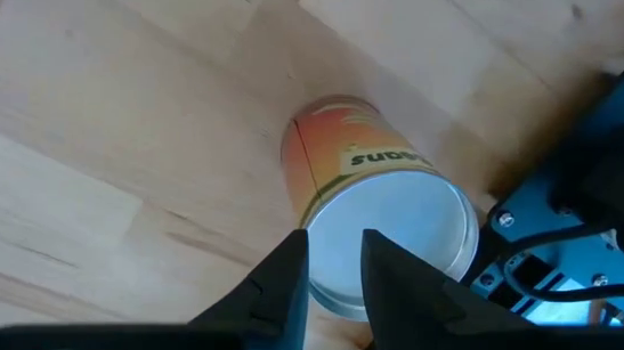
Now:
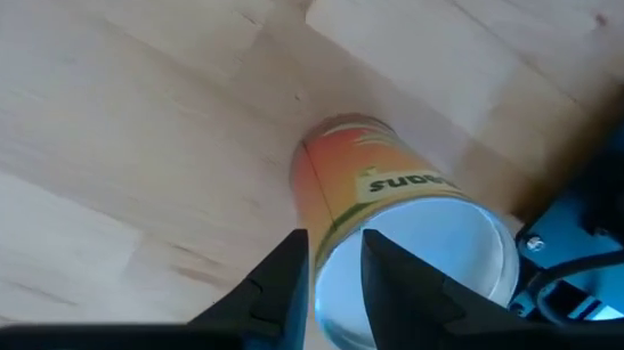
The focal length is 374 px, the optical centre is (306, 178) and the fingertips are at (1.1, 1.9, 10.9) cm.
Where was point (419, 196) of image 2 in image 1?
[394, 170]
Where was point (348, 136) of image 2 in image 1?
[336, 115]
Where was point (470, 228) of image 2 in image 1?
[438, 200]
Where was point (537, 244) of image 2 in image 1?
[508, 220]
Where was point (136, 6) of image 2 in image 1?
out of view
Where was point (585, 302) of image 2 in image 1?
[550, 275]
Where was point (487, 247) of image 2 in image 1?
[453, 219]
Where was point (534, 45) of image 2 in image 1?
[515, 34]
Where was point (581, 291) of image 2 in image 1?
[545, 264]
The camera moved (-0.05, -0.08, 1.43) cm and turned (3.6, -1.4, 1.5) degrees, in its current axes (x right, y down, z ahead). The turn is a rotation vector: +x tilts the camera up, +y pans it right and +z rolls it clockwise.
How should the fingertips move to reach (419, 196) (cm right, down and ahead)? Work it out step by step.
Same point in image 1: (394, 170)
Lens distortion: small
Without the rotation = (394, 170) rotated by (-3.6, 1.4, -1.5) degrees = (404, 191)
Parallax in x = 404 - 419 = -15 px
Pixels from centre = 404 - 306 = 98 px
Depth = (focal length · move right - pixels from centre · move ahead) / parallax = (374 · (-0.05) - 98 · 1.43) / (-15) = (-18.7 - 140.14) / (-15) = -158.84 / (-15) = 10.6 cm
Right of the camera = (x - centre x) · depth / focal length = (419 - 306) · 10.6 / 374 = 3.2 cm
Down from the camera = (y - centre y) · depth / focal length = (196 - 178) · 10.6 / 374 = 0.5 cm
Offset = (right, down, depth) - fingertips = (3.2, 0.5, 10.6) - (1.1, 1.9, 10.9) = (2.1, -1.4, -0.3) cm
Between the fingers? maybe
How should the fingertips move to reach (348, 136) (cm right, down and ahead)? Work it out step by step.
Same point in image 1: (336, 115)
Lens distortion: small
Without the rotation = (336, 115) rotated by (-3.6, 1.4, -1.5) degrees = (344, 138)
Parallax in x = 344 - 348 = -4 px, too small to triangulate
Depth ≈ 17.0 cm
Right of the camera = (x - centre x) · depth / focal length = (348 - 306) · 17.0 / 374 = 1.9 cm
Down from the camera = (y - centre y) · depth / focal length = (136 - 178) · 17.0 / 374 = -1.9 cm
Offset = (right, down, depth) - fingertips = (1.9, -1.9, 17.0) - (1.1, 1.9, 10.9) = (0.8, -3.8, 6.1) cm
Between the fingers? no
